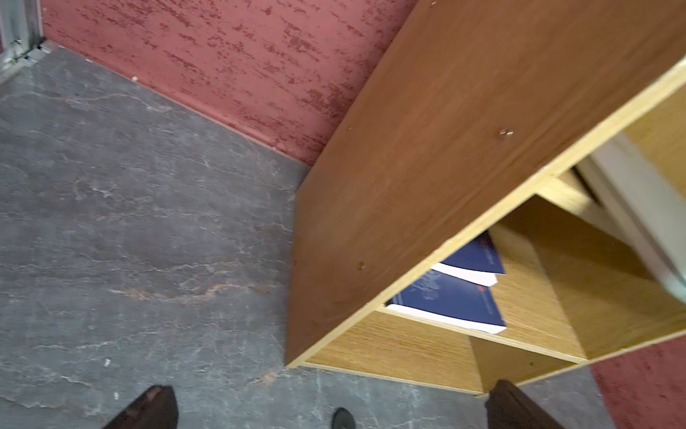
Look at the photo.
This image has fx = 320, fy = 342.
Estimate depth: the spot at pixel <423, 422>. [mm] 434 mm
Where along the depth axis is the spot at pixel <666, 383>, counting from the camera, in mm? 665 mm
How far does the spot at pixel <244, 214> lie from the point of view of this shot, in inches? 18.2 in
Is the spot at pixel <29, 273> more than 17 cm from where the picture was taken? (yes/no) yes
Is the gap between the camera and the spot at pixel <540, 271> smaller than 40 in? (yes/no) yes
